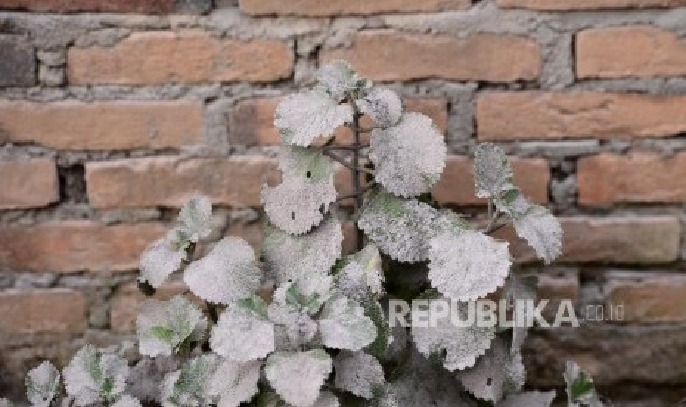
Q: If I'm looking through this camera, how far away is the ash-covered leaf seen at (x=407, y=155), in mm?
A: About 1147 mm.
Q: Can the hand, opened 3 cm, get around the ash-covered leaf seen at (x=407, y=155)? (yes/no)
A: No.
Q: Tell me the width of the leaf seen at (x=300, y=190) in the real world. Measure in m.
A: About 0.058 m.
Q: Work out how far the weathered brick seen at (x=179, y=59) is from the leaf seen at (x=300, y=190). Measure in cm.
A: About 20.0 cm.
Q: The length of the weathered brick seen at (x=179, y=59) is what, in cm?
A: About 19.8 cm.
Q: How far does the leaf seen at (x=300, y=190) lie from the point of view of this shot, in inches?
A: About 45.6 in.
